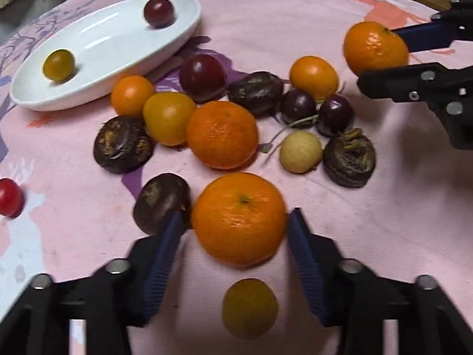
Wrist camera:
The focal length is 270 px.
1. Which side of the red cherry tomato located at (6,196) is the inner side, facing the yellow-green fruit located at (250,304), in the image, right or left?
right
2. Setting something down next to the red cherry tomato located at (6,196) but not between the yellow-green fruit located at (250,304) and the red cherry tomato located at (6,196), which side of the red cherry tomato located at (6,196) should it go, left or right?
left
